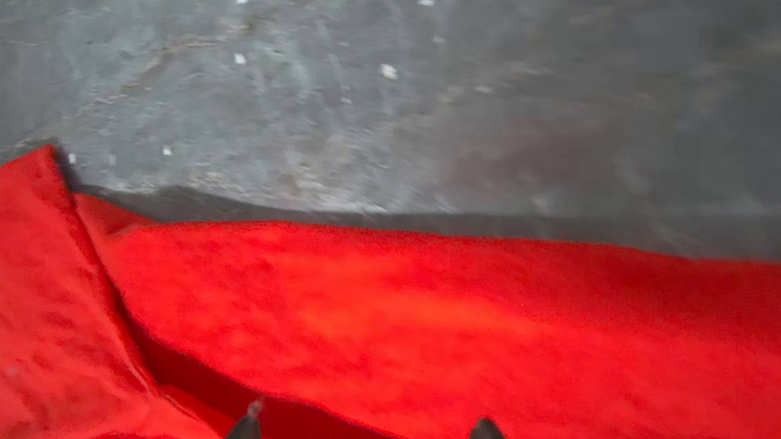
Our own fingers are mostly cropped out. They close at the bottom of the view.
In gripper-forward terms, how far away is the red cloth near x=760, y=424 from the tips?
1.8 cm
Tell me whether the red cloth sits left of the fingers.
nope
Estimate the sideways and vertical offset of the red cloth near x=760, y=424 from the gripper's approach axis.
right: 10.5 cm, then down: 2.2 cm
